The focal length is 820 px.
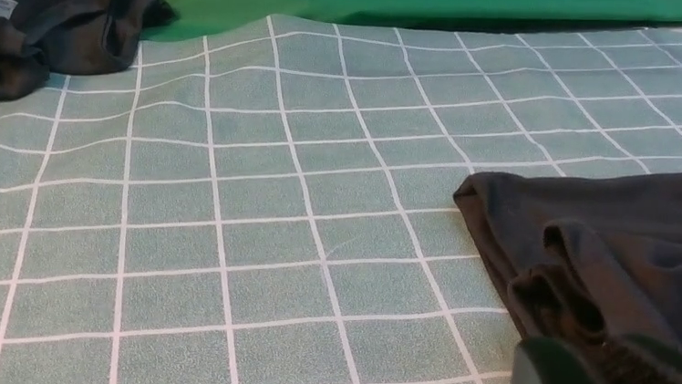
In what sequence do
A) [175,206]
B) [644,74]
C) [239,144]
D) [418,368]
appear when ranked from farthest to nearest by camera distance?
[644,74]
[239,144]
[175,206]
[418,368]

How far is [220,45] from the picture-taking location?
0.570m

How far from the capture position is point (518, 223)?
406 millimetres

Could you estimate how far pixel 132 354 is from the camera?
1.076 ft

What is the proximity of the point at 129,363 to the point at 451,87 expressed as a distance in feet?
0.997

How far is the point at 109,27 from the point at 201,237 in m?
0.226

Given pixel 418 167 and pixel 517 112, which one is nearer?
pixel 418 167

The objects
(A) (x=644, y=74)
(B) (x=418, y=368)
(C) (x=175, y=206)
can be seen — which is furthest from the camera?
(A) (x=644, y=74)

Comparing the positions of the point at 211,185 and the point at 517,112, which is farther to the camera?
the point at 517,112

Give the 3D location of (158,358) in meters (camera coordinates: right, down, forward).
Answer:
(-0.074, 0.067, 0.327)

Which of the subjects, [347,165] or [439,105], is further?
[439,105]

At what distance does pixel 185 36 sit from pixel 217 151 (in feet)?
0.520

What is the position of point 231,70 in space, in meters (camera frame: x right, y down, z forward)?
(-0.072, -0.080, 0.539)

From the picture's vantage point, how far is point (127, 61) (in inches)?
21.49

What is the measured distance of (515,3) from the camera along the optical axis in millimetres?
623

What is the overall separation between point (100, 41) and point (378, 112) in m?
0.195

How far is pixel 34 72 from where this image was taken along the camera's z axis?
1.660ft

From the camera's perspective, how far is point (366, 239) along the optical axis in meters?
0.403

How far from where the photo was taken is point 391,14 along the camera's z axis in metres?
0.606

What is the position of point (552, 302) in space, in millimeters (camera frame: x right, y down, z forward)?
(81, 43, 328)

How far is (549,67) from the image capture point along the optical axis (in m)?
0.576

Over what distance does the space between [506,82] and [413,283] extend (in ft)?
0.731

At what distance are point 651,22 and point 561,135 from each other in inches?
8.06
